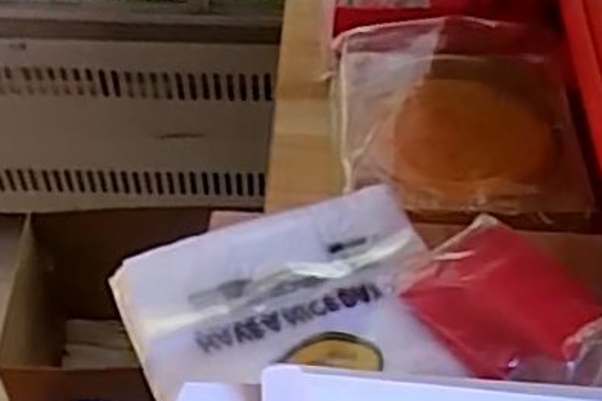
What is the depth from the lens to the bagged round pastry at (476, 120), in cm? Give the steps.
Edges: (335, 120), (573, 120)
Real span across the line of sight: about 19.1 cm
Apparent span = 573 - 335 = 238 px
Focal length: about 870 px
Distance from the camera = focal length * real span / apparent span = 870 * 19.1 / 238 = 69.8 cm
